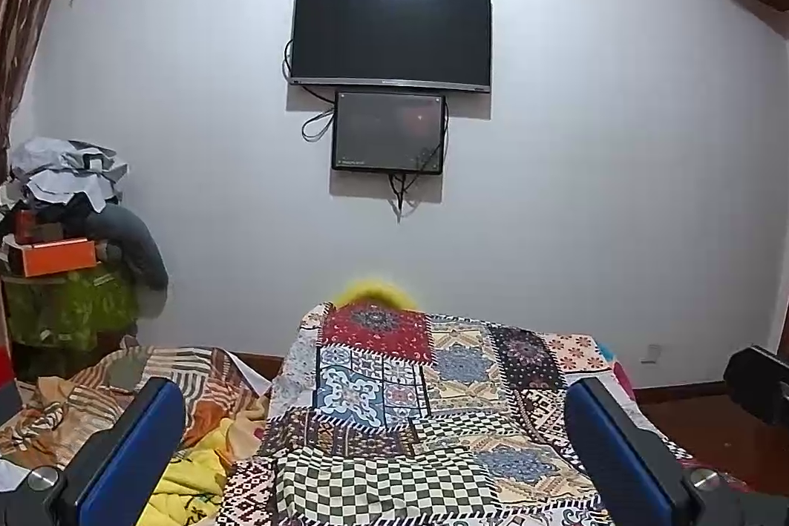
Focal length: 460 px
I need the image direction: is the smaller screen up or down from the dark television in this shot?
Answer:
down
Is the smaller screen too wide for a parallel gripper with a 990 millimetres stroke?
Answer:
No.
